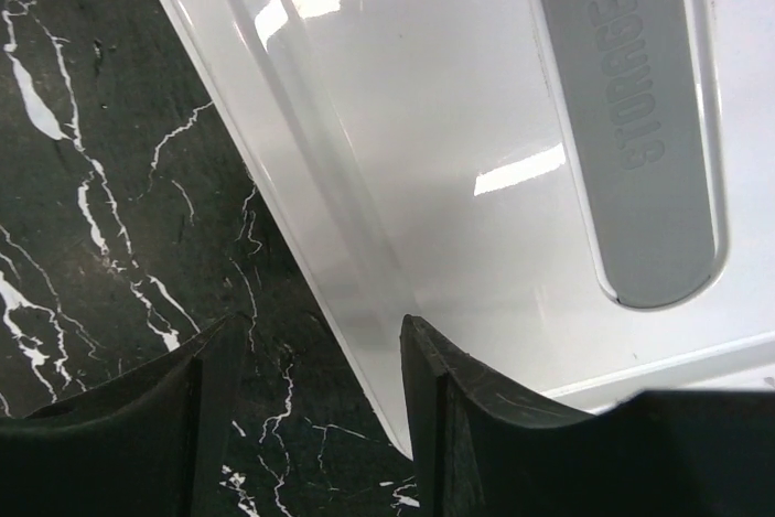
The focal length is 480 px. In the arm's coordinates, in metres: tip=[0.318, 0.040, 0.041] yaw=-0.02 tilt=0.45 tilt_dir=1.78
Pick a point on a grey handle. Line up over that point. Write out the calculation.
Grey handle: pixel (638, 143)
Going straight down, the gripper lands at: (330, 285)
Offset right in the picture ~ 0.092 m
Offset up in the picture ~ 0.053 m
Picture right, in the arm's axes = (cos(yaw), sin(yaw)) = (cos(-0.02), sin(-0.02)) = (1.000, -0.020)
Picture up, in the arm's axes = (-sin(yaw), cos(yaw)) = (0.020, 1.000)
Move = offset right * picture right + offset up * picture up = 0.092 * (1.000, -0.020) + 0.053 * (0.020, 1.000) = (0.093, 0.051) m
Target = tip + move = (0.318, 0.040) + (0.093, 0.051) = (0.411, 0.091) m
Distance to move = sqrt(0.093**2 + 0.051**2) = 0.106 m
Lined up before moving (within 0.02 m)? 0.106 >= 0.02, so no
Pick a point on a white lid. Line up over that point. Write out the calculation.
White lid: pixel (494, 186)
Going straight down, the gripper lands at: (330, 285)
Offset right in the picture ~ 0.052 m
Offset up in the picture ~ 0.039 m
Picture right, in the arm's axes = (cos(yaw), sin(yaw)) = (cos(-0.02), sin(-0.02)) = (1.000, -0.020)
Picture up, in the arm's axes = (-sin(yaw), cos(yaw)) = (0.020, 1.000)
Move = offset right * picture right + offset up * picture up = 0.052 * (1.000, -0.020) + 0.039 * (0.020, 1.000) = (0.053, 0.038) m
Target = tip + move = (0.318, 0.040) + (0.053, 0.038) = (0.371, 0.078) m
Distance to move = sqrt(0.053**2 + 0.038**2) = 0.065 m
Lined up before moving (within 0.02 m)? 0.065 >= 0.02, so no
